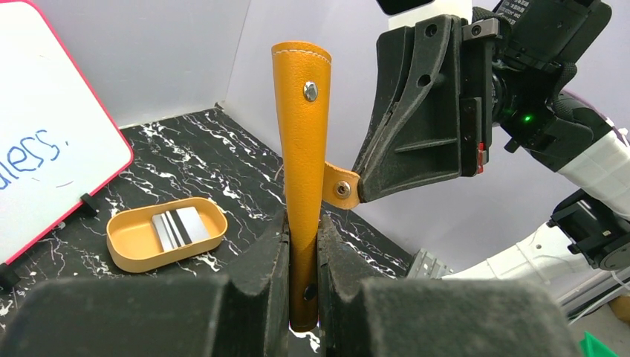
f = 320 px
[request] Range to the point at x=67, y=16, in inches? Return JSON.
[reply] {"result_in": 21.3}
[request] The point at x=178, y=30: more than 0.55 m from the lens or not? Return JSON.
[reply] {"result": true}
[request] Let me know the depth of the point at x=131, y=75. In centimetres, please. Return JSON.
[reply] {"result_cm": 70.1}
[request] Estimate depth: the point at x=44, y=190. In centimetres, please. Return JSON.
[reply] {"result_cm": 47.1}
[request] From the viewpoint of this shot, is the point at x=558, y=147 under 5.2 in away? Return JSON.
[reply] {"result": false}
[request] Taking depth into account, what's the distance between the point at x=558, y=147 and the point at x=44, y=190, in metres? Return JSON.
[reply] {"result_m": 0.643}
